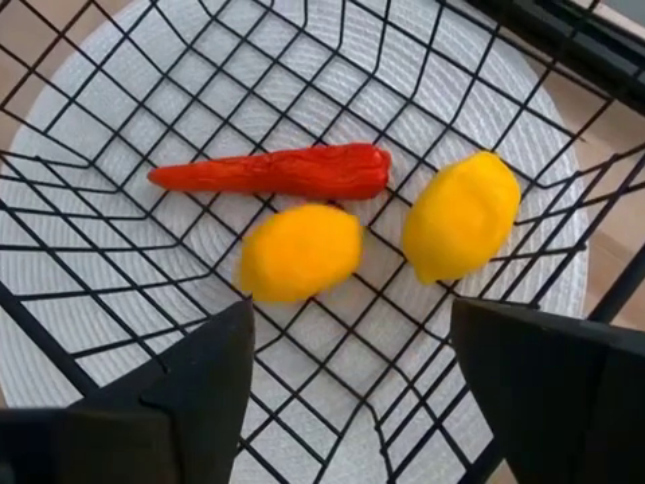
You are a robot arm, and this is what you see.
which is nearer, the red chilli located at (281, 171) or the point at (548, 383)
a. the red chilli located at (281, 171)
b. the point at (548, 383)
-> b
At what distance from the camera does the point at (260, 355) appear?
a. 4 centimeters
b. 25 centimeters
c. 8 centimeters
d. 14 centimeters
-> b
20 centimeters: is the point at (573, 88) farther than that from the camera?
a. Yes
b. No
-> a
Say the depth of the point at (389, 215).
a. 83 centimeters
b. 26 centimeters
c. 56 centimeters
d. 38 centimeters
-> b
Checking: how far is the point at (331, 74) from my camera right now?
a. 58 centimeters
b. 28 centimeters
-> b
